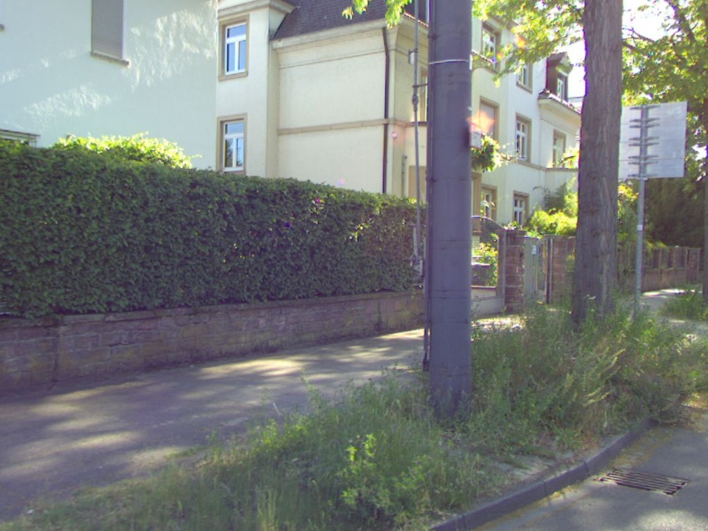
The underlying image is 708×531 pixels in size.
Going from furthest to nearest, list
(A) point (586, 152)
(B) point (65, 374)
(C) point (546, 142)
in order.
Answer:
(C) point (546, 142) > (A) point (586, 152) > (B) point (65, 374)

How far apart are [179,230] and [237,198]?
1070 millimetres

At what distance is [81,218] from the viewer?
6465 millimetres

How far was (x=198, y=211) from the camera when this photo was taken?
25.8ft

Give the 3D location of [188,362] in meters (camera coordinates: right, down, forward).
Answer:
(-1.82, 1.03, 7.91)

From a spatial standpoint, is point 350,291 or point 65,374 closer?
point 65,374

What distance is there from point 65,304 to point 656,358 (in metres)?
6.00

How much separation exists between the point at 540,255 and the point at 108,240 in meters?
14.1

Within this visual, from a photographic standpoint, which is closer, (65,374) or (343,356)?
(65,374)

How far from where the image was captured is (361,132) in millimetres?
23253

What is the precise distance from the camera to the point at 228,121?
26.6 metres

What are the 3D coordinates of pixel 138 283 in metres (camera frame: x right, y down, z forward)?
(-2.18, 0.17, 7.24)

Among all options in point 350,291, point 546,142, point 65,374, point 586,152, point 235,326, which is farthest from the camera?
point 546,142

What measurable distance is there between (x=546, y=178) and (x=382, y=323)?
25.5 metres

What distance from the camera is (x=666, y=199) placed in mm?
41811

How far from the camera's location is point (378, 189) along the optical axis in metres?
11.9

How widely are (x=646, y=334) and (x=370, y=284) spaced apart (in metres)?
3.89

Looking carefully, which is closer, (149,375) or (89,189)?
(89,189)

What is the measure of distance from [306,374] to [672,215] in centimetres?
3720

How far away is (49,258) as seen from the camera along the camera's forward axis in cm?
628

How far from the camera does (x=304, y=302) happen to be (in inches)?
388

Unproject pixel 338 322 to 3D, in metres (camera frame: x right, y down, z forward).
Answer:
(-0.24, 0.79, 10.71)

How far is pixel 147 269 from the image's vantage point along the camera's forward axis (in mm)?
7319
